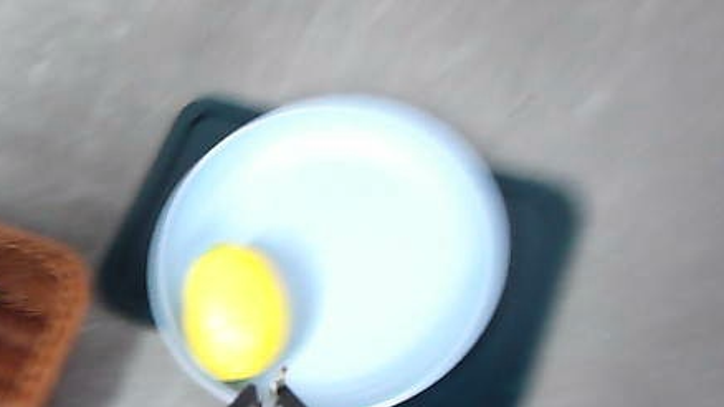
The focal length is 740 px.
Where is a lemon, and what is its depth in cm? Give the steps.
Pixel: (237, 303)
Edges: (236, 245), (236, 379)
Apparent size = 379 − 245 = 134 px
Actual size ≈ 7.2 cm
Distance = focal length × actual size / apparent size = 740 × 7.2 / 134 = 39.8 cm
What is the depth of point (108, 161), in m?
0.516
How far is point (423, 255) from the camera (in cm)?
43.4
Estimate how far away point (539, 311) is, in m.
0.414
